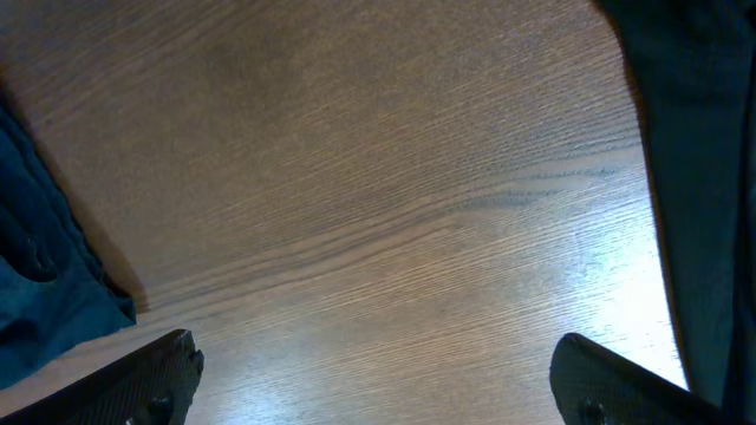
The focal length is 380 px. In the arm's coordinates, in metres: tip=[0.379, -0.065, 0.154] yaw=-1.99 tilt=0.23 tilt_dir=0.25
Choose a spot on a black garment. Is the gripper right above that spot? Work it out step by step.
Black garment: at (689, 37)
Going straight down, the gripper lands at: (412, 203)
Offset right in the image ≈ 0.141 m
Offset up in the image ≈ 0.096 m
Image right, in the arm's axes = (cos(yaw), sin(yaw)) = (cos(-1.99), sin(-1.99)) = (-0.407, -0.913)
Image up, in the arm's axes = (-sin(yaw), cos(yaw)) = (0.913, -0.407)
Move = offset right × image right + offset up × image up = 0.141 × (-0.407, -0.913) + 0.096 × (0.913, -0.407) = (0.030, -0.168) m
Goal = tip + move = (0.379, -0.065) + (0.030, -0.168) = (0.409, -0.233) m
Length of the move = √(0.030² + (-0.168)²) = 0.171 m
Lined up (within 0.02 m)? 0.171 ≥ 0.02, so no
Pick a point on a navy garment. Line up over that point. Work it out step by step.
Navy garment: at (64, 307)
Going straight down, the gripper lands at: (412, 203)
Offset right in the image ≈ -0.287 m
Offset up in the image ≈ -0.100 m
Image right, in the arm's axes = (cos(yaw), sin(yaw)) = (cos(-1.99), sin(-1.99)) = (-0.407, -0.913)
Image up, in the arm's axes = (-sin(yaw), cos(yaw)) = (0.913, -0.407)
Move = offset right × image right + offset up × image up = -0.287 × (-0.407, -0.913) + (-0.100) × (0.913, -0.407) = (0.026, 0.303) m
Goal = tip + move = (0.379, -0.065) + (0.026, 0.303) = (0.405, 0.238) m
Length of the move = √(0.026² + 0.303²) = 0.304 m
Lined up to begin with (within 0.02 m)? 0.304 ≥ 0.02, so no
